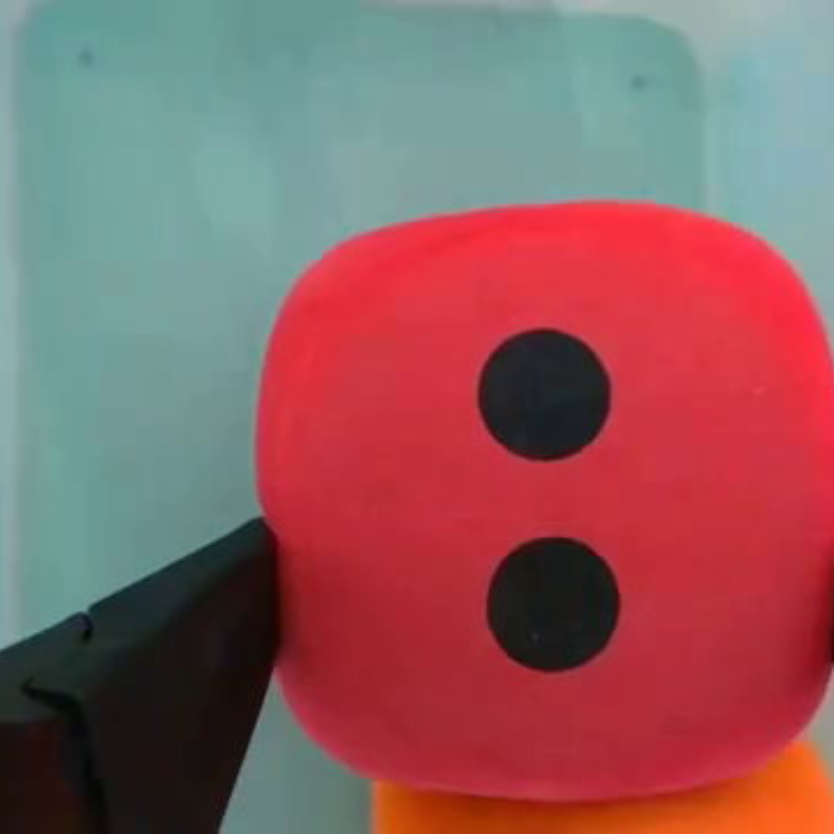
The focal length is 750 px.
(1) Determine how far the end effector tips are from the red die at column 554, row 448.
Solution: approx 0.024 meters
